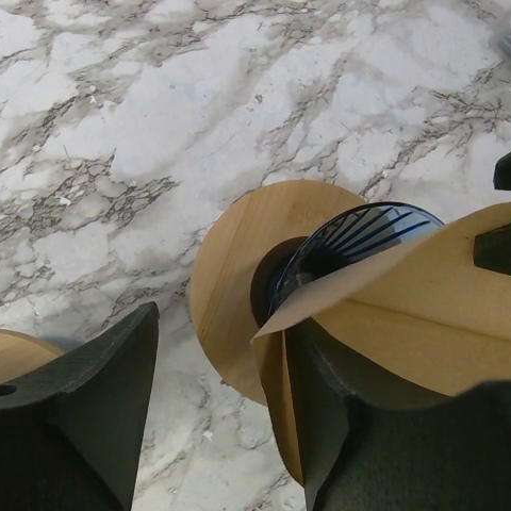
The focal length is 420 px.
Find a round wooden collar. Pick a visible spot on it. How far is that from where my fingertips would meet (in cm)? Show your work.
Where the fingertips would meet: pixel (220, 313), depth ≈ 14.9 cm
Round wooden collar: pixel (259, 233), depth ≈ 21.3 cm
Ahead = object depth - fingertip depth = 21.3 - 14.9 = 6.4 cm
Right of the fingertips ≈ 1.7 cm
Down from the fingertips ≈ -3.3 cm
Straight-line distance = sqrt(ahead^2 + right^2 + down^2) = sqrt(6.4^2 + 1.7^2 + (-3.3)^2) = 7.4 cm
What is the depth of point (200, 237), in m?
0.35
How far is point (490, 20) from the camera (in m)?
0.41
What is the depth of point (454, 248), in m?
0.14
